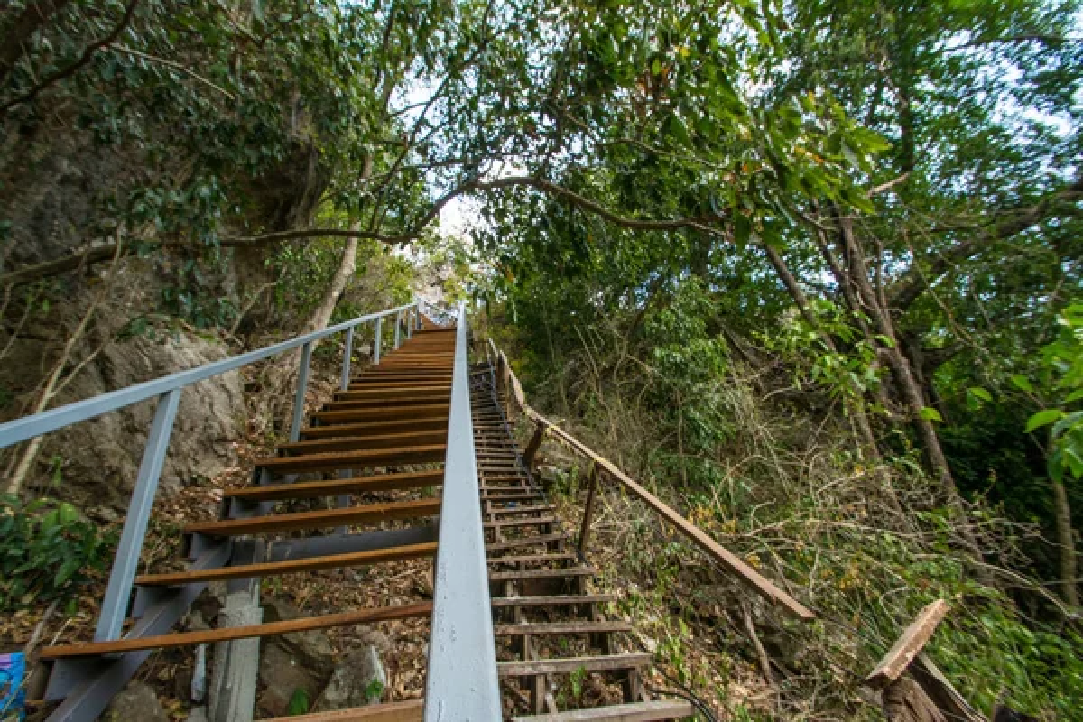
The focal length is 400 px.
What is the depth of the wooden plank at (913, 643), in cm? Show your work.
Opposite edges: (944, 599), (875, 686)
Real size ~ 35.5 cm
Apparent size = sqrt((944 - 875)**2 + (686 - 599)**2) = 111 px
Distance = focal length * real size / apparent size = 400 * 35.5 / 111 = 127.9 cm
